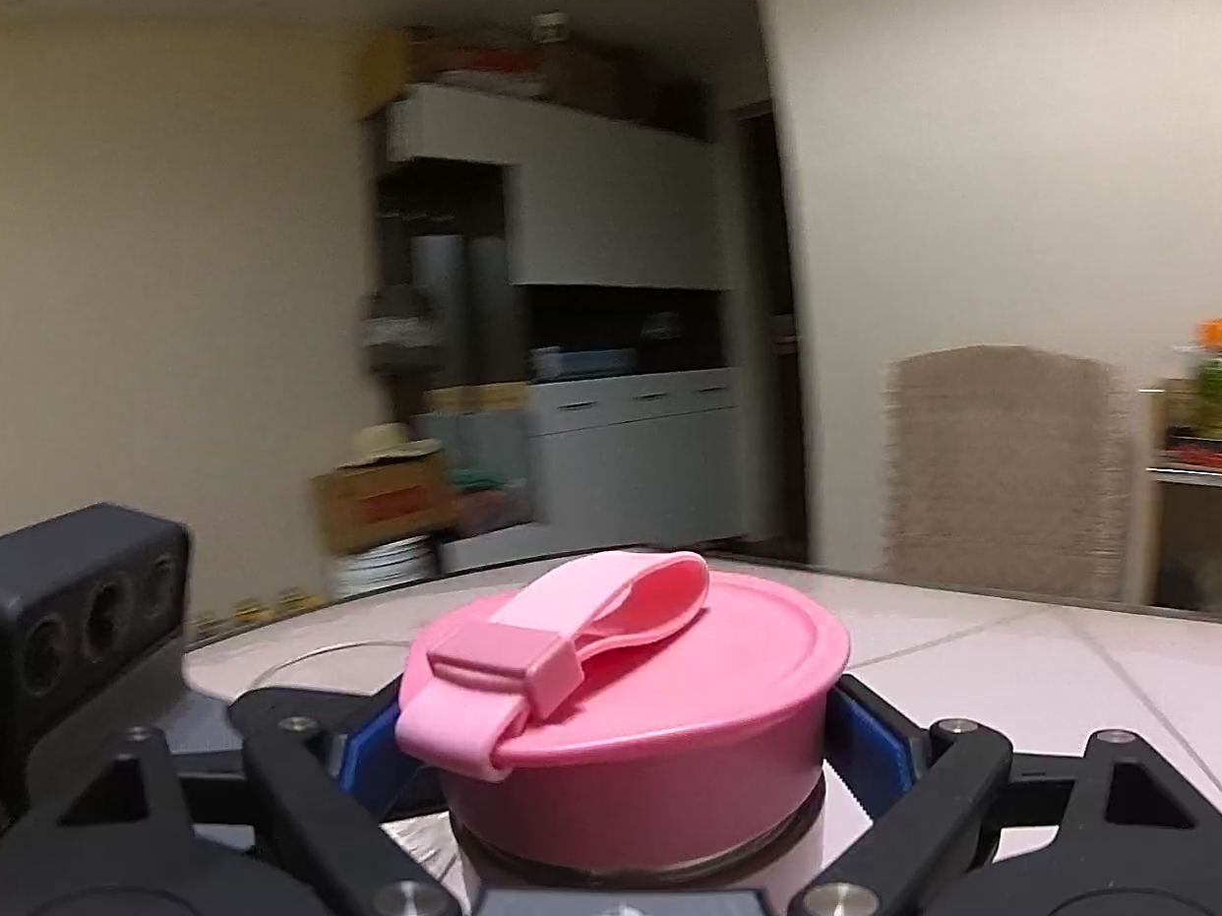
estimated width of the pink cap - 7.5 centimetres.
